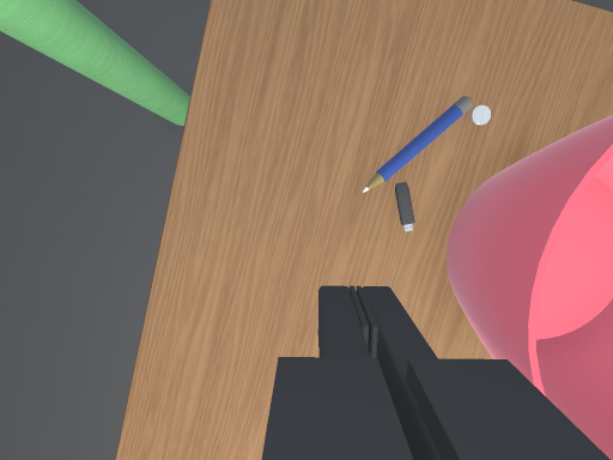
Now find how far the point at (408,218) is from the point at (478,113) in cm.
approximately 11.9 cm

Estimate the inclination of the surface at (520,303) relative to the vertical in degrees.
approximately 5°

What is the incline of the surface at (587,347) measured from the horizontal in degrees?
approximately 76°

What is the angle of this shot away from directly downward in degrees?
approximately 7°

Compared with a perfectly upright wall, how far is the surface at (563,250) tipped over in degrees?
approximately 90°

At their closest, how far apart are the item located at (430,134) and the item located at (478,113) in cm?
approximately 0.6 cm

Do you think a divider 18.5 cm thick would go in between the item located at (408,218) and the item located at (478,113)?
no

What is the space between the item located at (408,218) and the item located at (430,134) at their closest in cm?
approximately 0.9 cm

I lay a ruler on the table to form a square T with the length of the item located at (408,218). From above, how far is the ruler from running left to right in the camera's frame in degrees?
approximately 11°

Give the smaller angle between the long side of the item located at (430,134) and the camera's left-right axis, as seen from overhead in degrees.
approximately 41°

